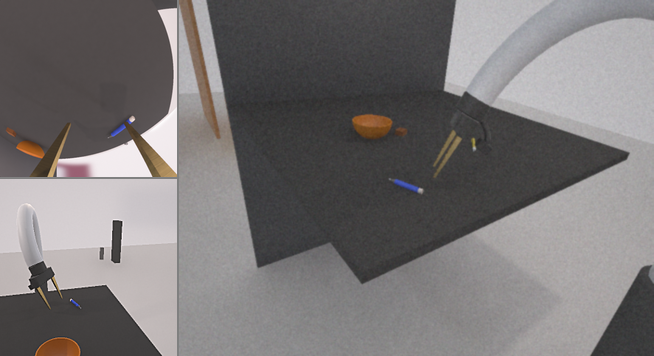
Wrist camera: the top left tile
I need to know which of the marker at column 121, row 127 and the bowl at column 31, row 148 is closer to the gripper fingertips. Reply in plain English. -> Measured against the marker at column 121, row 127 and the bowl at column 31, row 148, the gripper tips sit closer to the marker.
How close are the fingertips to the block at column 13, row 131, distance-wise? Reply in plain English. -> The block at column 13, row 131 is located 29.5 centimetres from the end effector's fingertips.
